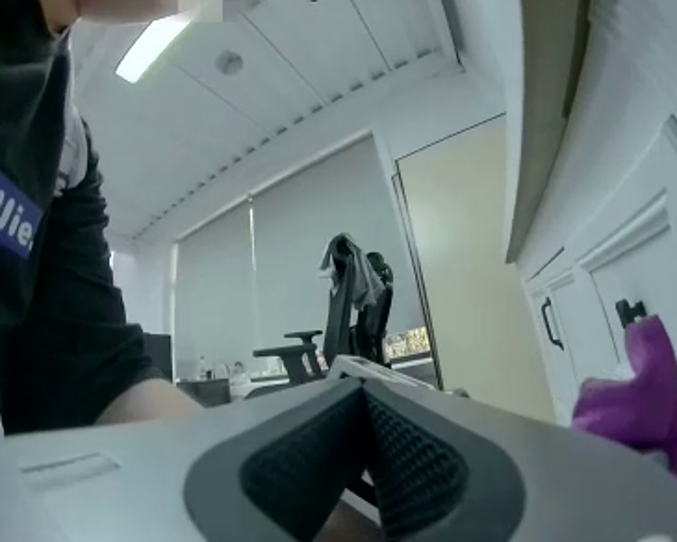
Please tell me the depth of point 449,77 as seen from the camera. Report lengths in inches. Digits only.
82.7
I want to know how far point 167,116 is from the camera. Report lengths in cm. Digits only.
235.6
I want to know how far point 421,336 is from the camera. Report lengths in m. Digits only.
2.174
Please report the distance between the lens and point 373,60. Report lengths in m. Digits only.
2.158
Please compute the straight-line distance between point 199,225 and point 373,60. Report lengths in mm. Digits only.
3121
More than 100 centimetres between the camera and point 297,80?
yes
